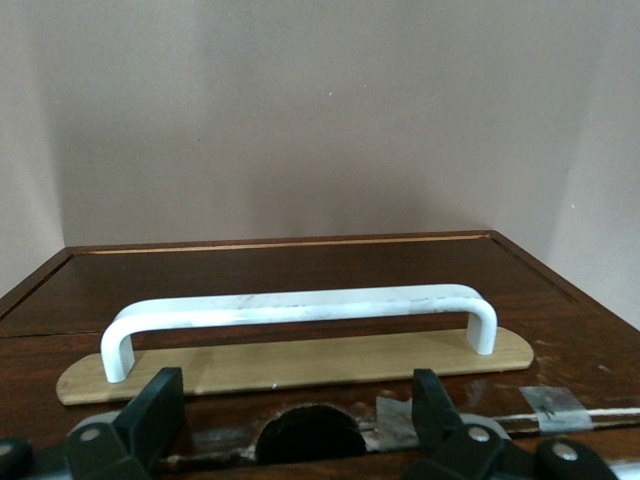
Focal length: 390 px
> Need depth of the white handle @ 301,309 from the camera.
[a] 9.0 centimeters [b] 15.5 centimeters [c] 5.2 centimeters
[b]
> How much distance separates the camera from the spot at 380,104?
[a] 27.8 centimeters [b] 16.5 centimeters
[a]
> Which one is farther, camera-wise: the spot at 253,339 or the spot at 230,429?
[a] the spot at 253,339 [b] the spot at 230,429
[a]
> Tell me the distance from the viewpoint to the spot at 331,108.
[a] 27.5 centimeters [b] 13.7 centimeters [c] 3.4 centimeters [d] 6.8 centimeters
[a]
> Along the viewing direction, how far away is the spot at 530,166?
[a] 52.8 centimeters [b] 31.1 centimeters [c] 18.3 centimeters
[b]
> I'd like to know which is nearer the camera: the spot at 228,446 or the spot at 353,158.
[a] the spot at 228,446 [b] the spot at 353,158
[a]
